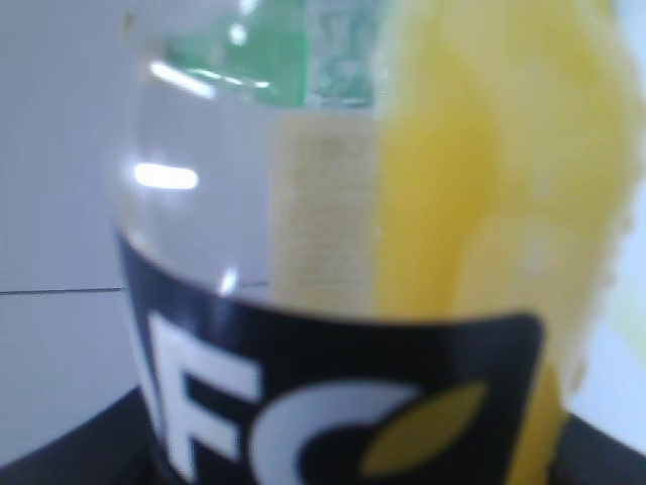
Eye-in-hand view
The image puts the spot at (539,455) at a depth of 7 centimeters.
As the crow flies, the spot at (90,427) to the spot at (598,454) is 7 centimeters.
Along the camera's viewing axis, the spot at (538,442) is 7 centimeters out.
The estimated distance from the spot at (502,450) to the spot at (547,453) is 1 centimeter.
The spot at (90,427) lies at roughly 8 centimeters from the camera.
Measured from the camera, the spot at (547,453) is 7 centimeters away.
